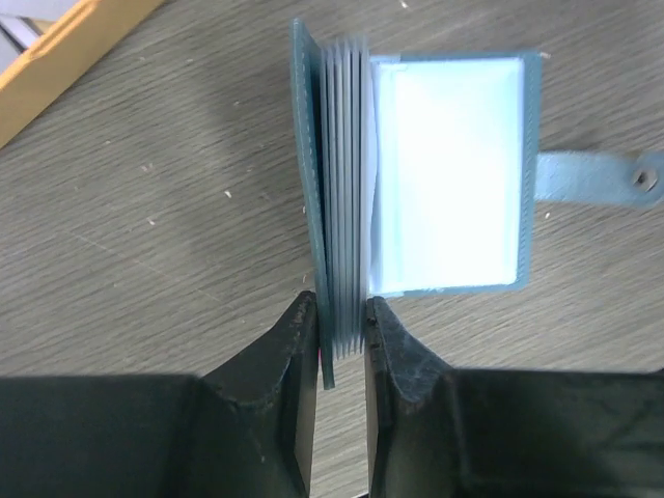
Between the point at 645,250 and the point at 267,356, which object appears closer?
the point at 267,356

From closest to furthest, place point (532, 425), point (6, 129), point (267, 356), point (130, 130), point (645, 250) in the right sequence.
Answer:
point (532, 425) < point (267, 356) < point (6, 129) < point (130, 130) < point (645, 250)

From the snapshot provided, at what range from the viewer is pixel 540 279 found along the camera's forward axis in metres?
0.213

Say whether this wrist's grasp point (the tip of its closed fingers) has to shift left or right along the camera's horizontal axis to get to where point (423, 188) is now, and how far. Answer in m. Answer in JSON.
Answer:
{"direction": "right", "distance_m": 0.037}

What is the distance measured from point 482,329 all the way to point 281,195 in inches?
4.60

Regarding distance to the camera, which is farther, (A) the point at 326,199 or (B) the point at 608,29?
(B) the point at 608,29

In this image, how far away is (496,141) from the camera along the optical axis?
0.610 ft

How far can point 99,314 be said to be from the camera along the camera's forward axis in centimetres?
20.1

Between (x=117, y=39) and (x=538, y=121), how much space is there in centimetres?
16.8

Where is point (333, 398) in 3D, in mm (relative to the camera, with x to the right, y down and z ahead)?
(1, 74, 221)

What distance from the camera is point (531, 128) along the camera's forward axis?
0.186m

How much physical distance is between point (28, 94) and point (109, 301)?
89 mm

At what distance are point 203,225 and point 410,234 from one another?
90 mm

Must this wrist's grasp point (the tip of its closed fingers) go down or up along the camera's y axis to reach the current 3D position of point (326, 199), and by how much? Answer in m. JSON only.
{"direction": "up", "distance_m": 0.033}

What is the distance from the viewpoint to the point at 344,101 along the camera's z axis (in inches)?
4.84

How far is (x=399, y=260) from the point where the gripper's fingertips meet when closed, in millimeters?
60

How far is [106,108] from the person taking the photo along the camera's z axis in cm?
17.9

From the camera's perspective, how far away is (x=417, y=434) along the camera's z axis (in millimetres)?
48

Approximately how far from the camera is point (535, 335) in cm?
22.1

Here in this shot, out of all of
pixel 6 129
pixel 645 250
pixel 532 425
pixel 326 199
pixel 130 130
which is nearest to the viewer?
pixel 532 425

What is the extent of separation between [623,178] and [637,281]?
0.177 feet

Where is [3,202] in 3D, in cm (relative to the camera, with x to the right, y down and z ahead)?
(-13.4, -1.9, 18.5)

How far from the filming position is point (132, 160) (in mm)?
185

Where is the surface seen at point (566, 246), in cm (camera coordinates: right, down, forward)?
(11.2, -0.1, 20.9)

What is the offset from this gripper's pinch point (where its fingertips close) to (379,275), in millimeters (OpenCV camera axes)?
(19, -7, 52)

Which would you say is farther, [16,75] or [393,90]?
[393,90]

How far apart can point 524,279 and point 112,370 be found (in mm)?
195
